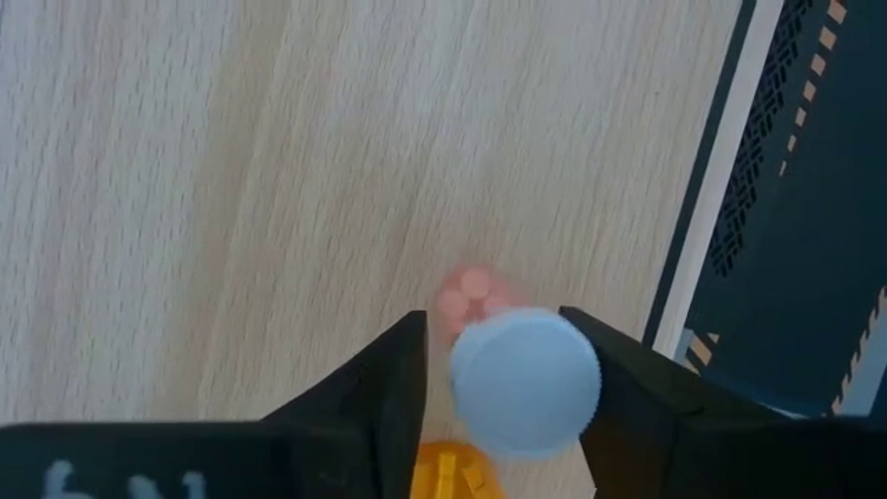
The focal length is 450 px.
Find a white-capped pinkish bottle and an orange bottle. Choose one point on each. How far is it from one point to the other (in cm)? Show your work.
White-capped pinkish bottle: at (527, 384), depth ≈ 7.9 cm
Orange bottle: at (451, 473), depth ≈ 13.2 cm
Gap across the image ≈ 4.5 cm
Depth gap = 13.2 - 7.9 = 5.3 cm
Straight-line distance = √(gap across the image² + depth gap²) = √(4.5² + 5.3²) = 7.0 cm
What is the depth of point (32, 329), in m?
0.118
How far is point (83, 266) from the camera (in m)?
0.118
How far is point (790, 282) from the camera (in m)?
0.681
